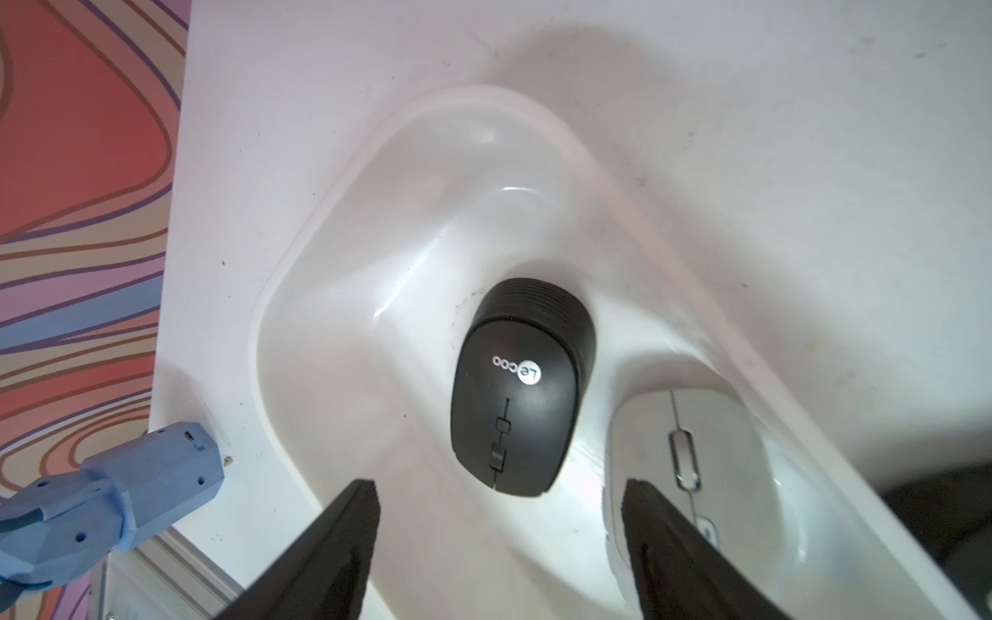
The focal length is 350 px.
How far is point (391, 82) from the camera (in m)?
0.179
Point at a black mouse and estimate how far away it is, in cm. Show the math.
Pixel: (517, 386)
Opposite edges: (487, 486), (550, 283)
Apparent size = √((550 - 487)² + (486 - 283)²) = 213 px
True size ≈ 9.3 cm
Depth = focal length · true size / apparent size = 350 · 9.3 / 213 = 15.3 cm
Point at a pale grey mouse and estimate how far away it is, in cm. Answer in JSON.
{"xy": [686, 456], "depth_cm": 12.9}
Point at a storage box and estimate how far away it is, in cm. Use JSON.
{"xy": [321, 225], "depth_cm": 13.4}
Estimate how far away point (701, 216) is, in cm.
14.3
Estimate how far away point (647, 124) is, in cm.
14.5
